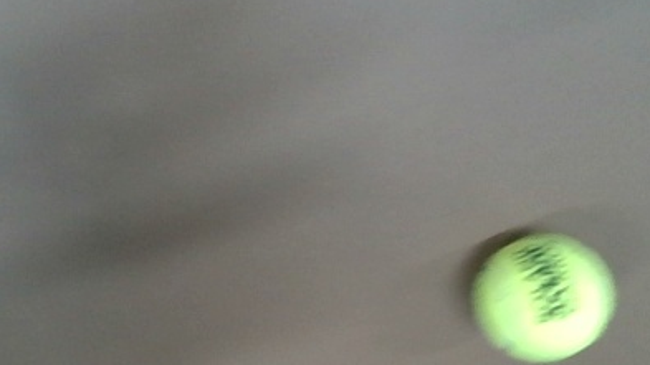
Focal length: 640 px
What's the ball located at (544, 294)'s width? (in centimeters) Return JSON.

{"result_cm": 7.6}

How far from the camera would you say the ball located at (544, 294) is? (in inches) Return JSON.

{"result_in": 13.3}

